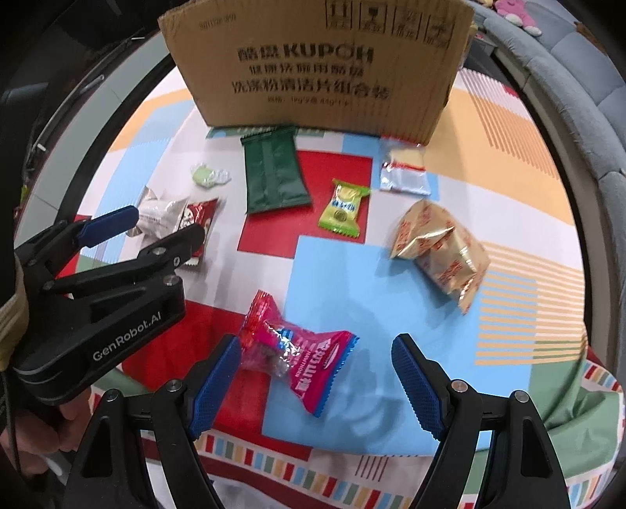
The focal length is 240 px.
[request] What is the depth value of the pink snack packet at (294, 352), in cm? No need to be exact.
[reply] 13 centimetres
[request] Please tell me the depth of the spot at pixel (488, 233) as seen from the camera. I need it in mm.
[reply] 175 millimetres
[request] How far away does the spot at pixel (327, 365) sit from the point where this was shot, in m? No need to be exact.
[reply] 0.13 metres
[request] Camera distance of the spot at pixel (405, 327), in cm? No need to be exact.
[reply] 16 centimetres
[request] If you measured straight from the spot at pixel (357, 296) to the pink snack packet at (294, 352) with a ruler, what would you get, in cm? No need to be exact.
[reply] 6 centimetres
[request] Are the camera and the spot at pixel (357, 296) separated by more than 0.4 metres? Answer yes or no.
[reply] no
